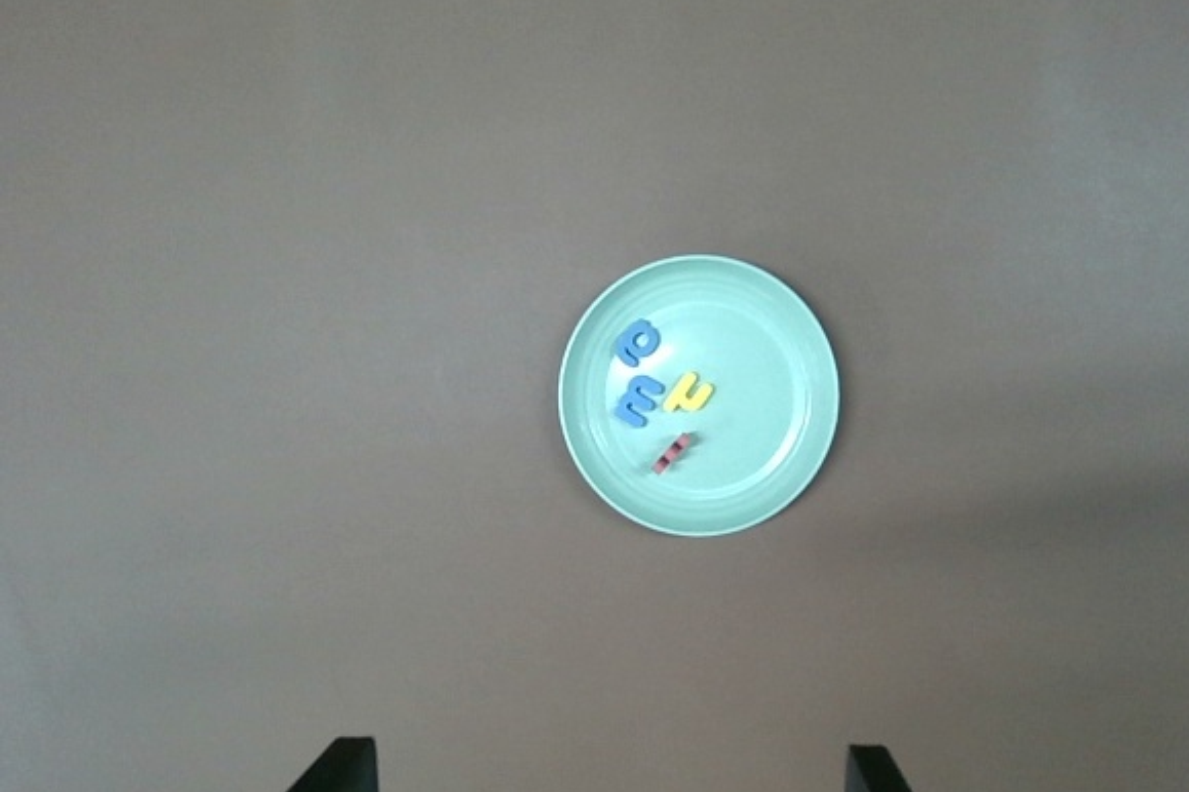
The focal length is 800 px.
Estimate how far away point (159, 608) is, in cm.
66.3
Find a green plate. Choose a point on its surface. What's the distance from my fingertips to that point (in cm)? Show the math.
Where the fingertips would meet: at (613, 783), depth ≈ 16.4 cm
Green plate: at (771, 423), depth ≈ 58.2 cm
Forward = object depth − fingertip depth = 58.2 − 16.4 = 41.8 cm
Right of the fingertips ≈ 8.9 cm
Down from the fingertips ≈ -10.5 cm
Total distance = √(forward² + right² + down²) = √(41.8² + 8.9² + (-10.5)²) = 44.0 cm
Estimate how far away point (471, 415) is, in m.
0.610
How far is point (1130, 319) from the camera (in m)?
0.549
